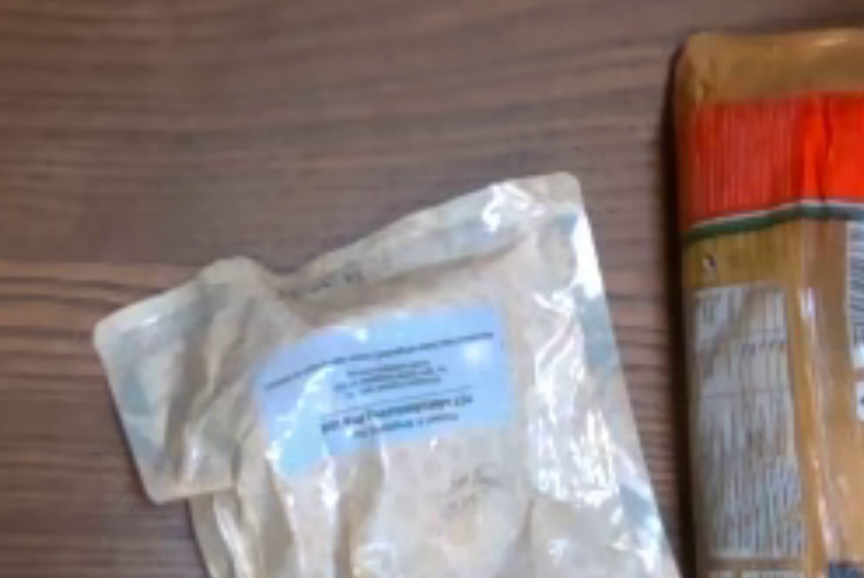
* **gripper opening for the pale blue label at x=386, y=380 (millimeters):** 32
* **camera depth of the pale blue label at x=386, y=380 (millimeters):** 308
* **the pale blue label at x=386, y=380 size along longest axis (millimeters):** 71
